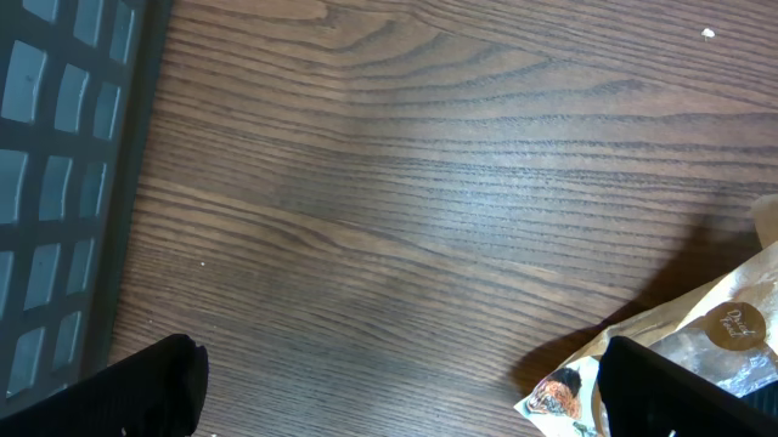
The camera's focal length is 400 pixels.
[request] How big is the gap between the gripper tips and the brown packet in cm?
[reply] 20.0
